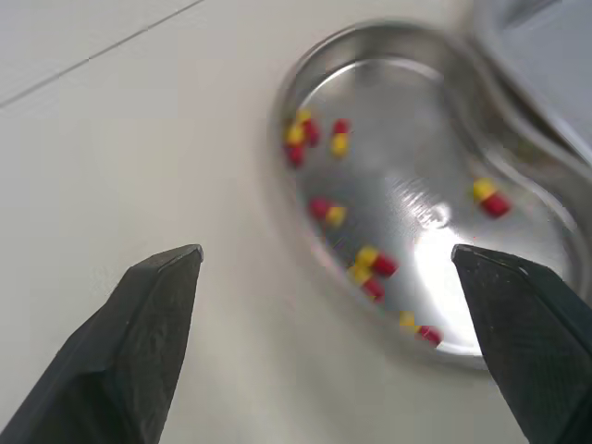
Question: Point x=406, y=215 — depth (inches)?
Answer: Around 7.1 inches.

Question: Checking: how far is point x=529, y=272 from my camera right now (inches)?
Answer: Around 2.9 inches.

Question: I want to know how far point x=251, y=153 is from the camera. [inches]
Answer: I'd estimate 7.7 inches.

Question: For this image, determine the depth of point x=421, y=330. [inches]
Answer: 6.3 inches from the camera.

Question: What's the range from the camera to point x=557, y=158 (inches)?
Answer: Somewhere near 6.1 inches.

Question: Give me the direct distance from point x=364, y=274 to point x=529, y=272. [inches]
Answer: 3.9 inches

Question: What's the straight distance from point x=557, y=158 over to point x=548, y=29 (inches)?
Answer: Best guess: 4.1 inches.

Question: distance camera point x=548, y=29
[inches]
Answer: 8.2 inches or so.

